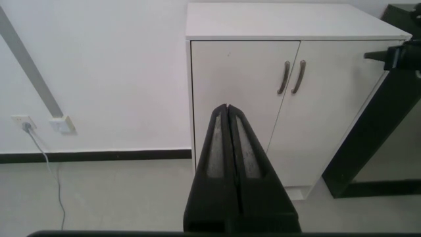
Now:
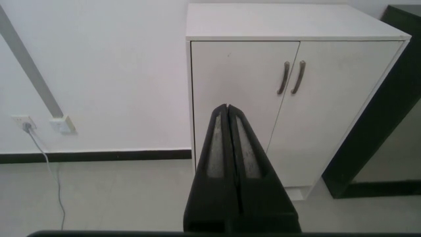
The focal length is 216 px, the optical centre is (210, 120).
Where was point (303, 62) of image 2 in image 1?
[303, 62]
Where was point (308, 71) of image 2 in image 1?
[309, 71]
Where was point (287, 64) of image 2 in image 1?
[287, 63]
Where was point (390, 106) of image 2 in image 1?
[390, 106]
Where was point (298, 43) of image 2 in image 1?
[299, 43]
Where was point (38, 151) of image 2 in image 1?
[38, 151]
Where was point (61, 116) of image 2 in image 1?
[61, 115]
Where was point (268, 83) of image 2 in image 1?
[268, 83]
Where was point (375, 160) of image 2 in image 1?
[376, 160]
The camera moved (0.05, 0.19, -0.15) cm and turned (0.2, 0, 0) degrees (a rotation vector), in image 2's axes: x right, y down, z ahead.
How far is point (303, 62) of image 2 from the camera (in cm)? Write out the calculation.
In image 1: (303, 62)
Lens distortion: small
Corrected for the turn = (303, 62) rotated by (-0.2, 0, 0) degrees = (303, 63)
Shift in y = 63 - 62 = 1 px, too small to triangulate
Depth by eye: about 57.7 cm
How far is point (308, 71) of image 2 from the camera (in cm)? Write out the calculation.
In image 1: (309, 71)
Lens distortion: small
Corrected for the turn = (309, 71) rotated by (-0.2, 0, 0) degrees = (309, 72)
Shift in x = 309 - 308 = 1 px, too small to triangulate
Depth by eye: about 60.1 cm
